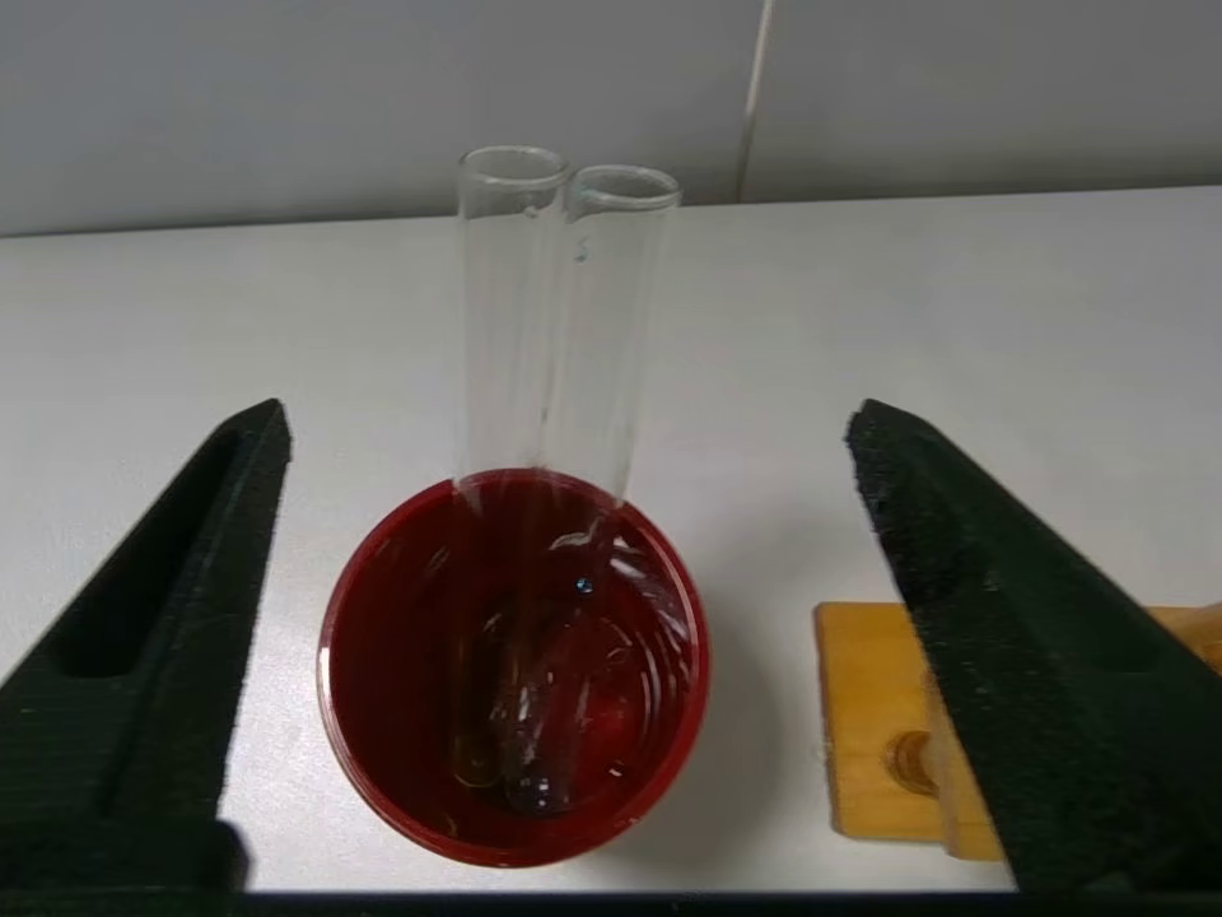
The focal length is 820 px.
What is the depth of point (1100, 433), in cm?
26.5
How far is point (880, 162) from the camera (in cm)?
30.4
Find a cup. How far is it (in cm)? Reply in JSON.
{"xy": [385, 766], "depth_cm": 18.2}
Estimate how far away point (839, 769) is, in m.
0.227
